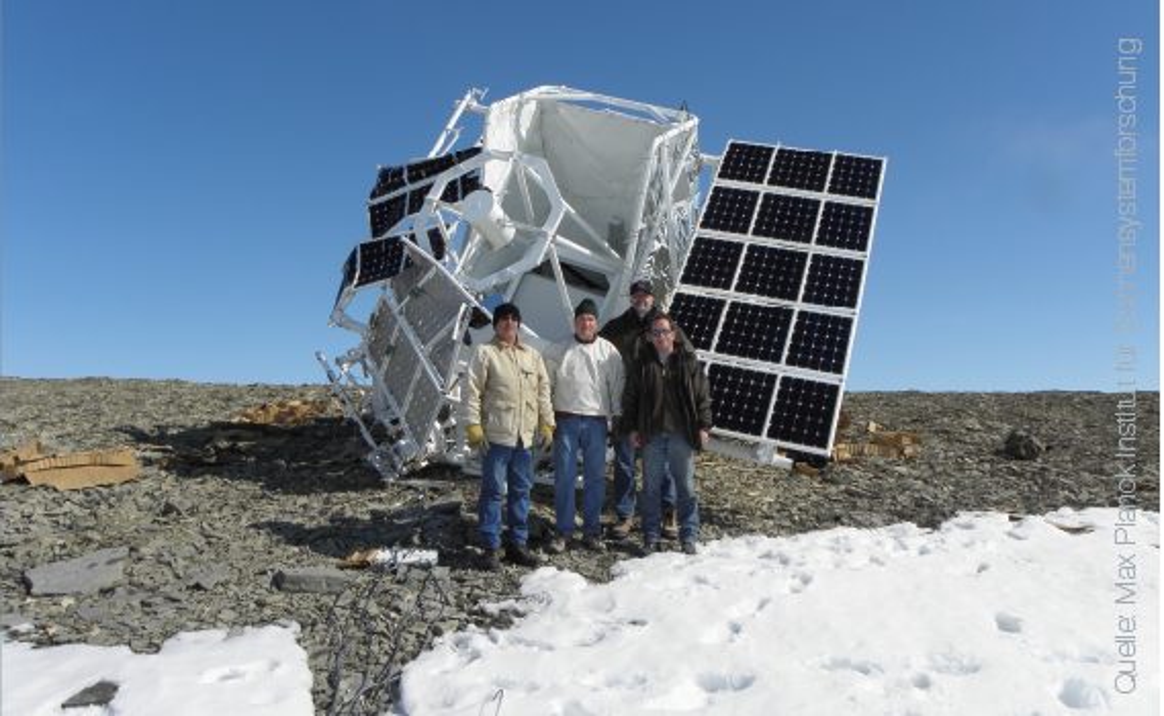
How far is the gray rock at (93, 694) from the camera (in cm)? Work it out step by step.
Edges: (61, 706), (119, 686)
Actual span ≈ 39.5 cm
Span in the image = √((119 - 61)² + (706 - 686)²) = 61 px
Focal length ≈ 720 px
Distance from the camera = focal length · actual span / span in the image = 720 · 39.5 / 61 = 466.2 cm
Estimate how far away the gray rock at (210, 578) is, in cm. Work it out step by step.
Edges: (189, 586), (227, 564)
Actual span ≈ 41.1 cm
Span in the image = √((227 - 189)² + (586 - 564)²) = 44 px
Distance from the camera = focal length · actual span / span in the image = 720 · 41.1 / 44 = 672.5 cm
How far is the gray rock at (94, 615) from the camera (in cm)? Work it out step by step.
Edges: (77, 614), (111, 614)
Actual span ≈ 27.9 cm
Span in the image = 111 - 77 = 34 px
Distance from the camera = focal length · actual span / span in the image = 720 · 27.9 / 34 = 590.8 cm
